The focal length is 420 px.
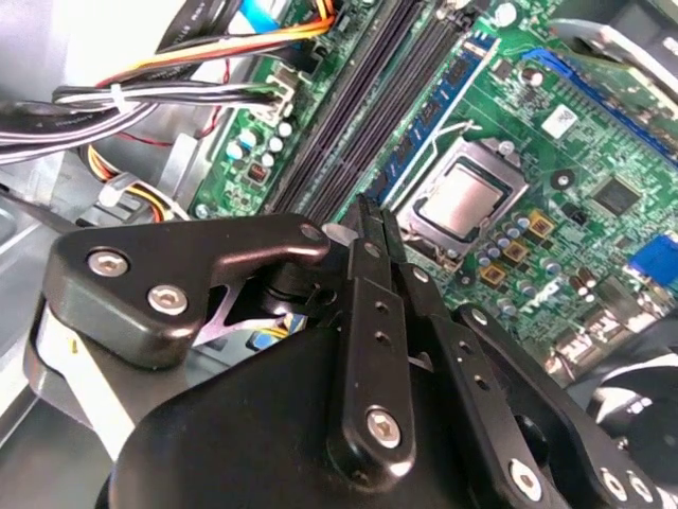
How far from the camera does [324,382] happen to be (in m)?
0.08

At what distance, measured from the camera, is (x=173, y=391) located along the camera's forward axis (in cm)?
7.2

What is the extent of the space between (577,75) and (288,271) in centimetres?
15.0

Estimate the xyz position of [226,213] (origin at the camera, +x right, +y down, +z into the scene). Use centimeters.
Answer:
(-6.1, -2.1, 23.1)

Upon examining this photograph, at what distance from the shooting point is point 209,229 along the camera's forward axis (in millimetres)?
98

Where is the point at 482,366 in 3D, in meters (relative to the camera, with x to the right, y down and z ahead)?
(0.032, 0.025, 0.092)

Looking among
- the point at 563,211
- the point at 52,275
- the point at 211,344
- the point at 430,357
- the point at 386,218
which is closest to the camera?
the point at 52,275

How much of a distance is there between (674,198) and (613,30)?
14.0 cm

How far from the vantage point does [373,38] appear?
0.573 ft

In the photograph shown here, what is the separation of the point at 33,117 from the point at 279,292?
109 mm

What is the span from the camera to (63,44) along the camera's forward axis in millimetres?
204

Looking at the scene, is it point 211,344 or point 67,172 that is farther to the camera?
point 211,344

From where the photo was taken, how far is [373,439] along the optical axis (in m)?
0.06

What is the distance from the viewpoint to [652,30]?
0.382 feet

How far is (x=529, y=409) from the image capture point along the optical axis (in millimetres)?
101

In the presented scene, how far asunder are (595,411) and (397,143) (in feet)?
0.55

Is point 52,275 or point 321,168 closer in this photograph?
point 52,275

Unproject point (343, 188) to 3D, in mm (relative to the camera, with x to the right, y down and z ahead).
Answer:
(3, -32, 215)

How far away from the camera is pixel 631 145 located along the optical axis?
0.20 m

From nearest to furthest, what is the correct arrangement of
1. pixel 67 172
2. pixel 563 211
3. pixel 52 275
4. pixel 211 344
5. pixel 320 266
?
1. pixel 52 275
2. pixel 320 266
3. pixel 67 172
4. pixel 563 211
5. pixel 211 344

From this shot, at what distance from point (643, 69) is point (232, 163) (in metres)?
0.17

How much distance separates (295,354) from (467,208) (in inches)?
6.35

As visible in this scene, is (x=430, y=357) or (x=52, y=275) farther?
(x=430, y=357)
